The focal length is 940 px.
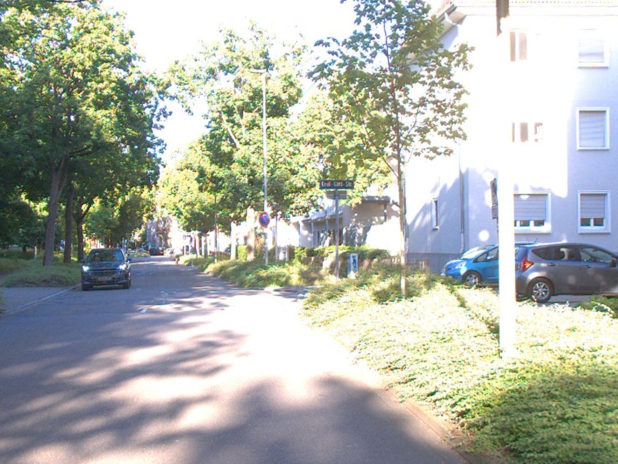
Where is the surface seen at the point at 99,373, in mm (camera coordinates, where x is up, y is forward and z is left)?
(-1653, 11403, 2575)

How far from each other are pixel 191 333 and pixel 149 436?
908cm

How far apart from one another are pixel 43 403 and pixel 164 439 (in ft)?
7.20

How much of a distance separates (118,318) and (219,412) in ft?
39.4

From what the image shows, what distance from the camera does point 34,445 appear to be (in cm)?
716

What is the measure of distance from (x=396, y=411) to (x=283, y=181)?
104 feet

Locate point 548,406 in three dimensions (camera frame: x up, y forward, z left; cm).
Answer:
(-113, 653, -162)

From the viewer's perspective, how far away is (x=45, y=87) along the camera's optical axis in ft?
140

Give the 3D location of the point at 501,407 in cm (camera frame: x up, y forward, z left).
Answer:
(-125, 711, -142)

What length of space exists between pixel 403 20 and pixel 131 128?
30.6m

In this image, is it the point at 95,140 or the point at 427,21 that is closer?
the point at 427,21

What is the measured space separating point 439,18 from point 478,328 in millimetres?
8177

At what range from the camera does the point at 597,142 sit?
125 feet

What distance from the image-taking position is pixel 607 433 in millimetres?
5345

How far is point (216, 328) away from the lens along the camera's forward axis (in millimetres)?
17450

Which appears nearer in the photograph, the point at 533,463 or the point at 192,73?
the point at 533,463

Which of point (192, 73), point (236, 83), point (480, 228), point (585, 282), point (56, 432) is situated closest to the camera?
point (56, 432)

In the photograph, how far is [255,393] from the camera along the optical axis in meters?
9.99

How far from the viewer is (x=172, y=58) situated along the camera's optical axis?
2032 inches

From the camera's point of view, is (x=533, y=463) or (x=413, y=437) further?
(x=413, y=437)

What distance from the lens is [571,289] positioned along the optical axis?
82.1ft

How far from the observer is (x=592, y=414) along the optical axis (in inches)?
229

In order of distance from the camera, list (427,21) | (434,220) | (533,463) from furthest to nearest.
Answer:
(434,220)
(427,21)
(533,463)
